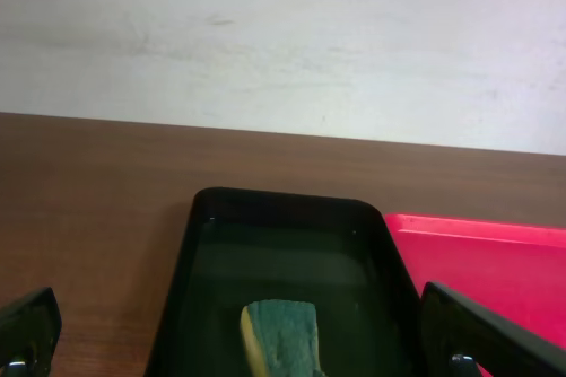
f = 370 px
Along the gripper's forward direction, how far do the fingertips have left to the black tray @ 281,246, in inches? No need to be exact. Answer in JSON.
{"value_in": 9}
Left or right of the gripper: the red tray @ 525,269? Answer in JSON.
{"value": "right"}
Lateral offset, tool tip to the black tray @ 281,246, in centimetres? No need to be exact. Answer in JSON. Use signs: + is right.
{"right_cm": 4}
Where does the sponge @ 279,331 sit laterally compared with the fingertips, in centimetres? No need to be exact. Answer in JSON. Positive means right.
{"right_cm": 3}
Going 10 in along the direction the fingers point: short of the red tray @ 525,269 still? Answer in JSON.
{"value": false}
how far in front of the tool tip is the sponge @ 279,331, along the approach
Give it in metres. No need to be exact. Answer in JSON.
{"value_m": 0.11}
